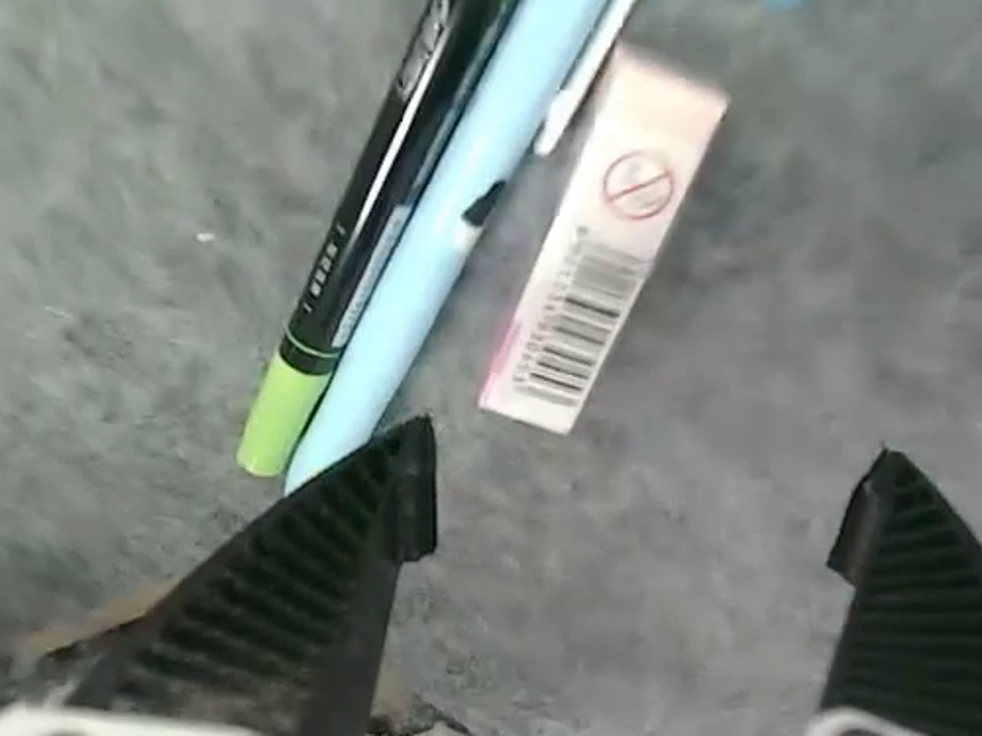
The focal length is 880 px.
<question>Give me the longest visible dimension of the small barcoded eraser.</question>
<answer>about 5.8 cm</answer>
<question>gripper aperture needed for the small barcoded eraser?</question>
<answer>about 1.6 cm</answer>
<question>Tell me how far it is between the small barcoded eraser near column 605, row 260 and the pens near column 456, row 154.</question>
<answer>about 2.7 cm</answer>
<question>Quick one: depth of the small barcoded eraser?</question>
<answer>about 12.8 cm</answer>
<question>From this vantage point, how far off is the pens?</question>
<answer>about 12.9 cm</answer>
